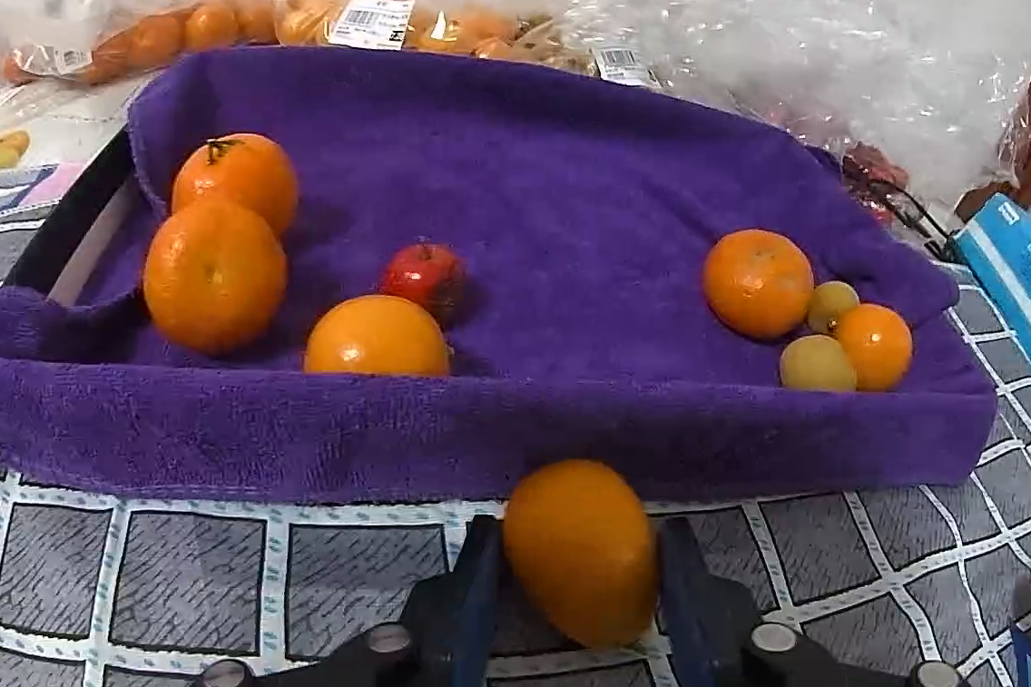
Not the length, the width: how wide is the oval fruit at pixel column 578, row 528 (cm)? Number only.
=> 2.9
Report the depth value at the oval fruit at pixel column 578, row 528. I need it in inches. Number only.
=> 4.1
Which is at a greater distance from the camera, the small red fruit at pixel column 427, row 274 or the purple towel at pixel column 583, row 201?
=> purple towel
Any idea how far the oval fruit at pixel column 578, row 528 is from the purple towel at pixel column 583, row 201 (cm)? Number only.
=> 16.2
